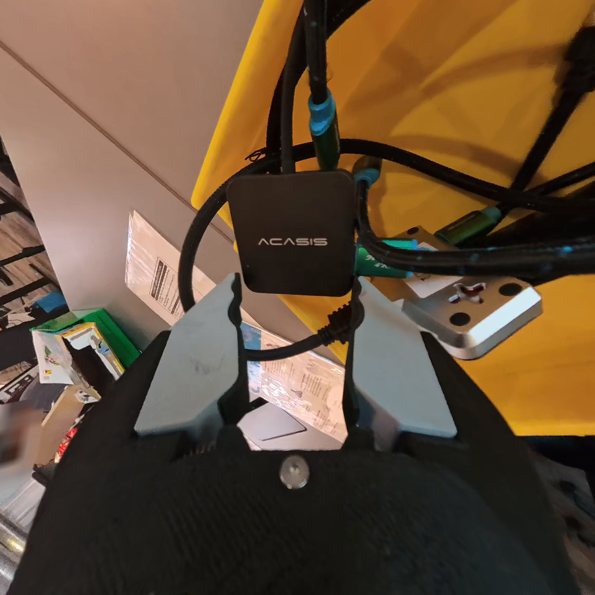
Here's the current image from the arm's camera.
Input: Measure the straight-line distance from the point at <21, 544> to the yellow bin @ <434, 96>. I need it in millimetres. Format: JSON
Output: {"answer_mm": 7470}
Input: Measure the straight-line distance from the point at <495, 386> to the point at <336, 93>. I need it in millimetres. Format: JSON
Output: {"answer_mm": 265}
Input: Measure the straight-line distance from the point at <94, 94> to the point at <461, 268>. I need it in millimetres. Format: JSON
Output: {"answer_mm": 377}
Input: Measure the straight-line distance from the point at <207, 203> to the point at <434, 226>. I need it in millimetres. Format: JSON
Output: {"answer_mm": 159}
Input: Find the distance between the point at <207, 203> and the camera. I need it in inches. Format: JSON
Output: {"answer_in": 5.0}
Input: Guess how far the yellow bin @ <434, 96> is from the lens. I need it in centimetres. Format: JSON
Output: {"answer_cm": 14.5}
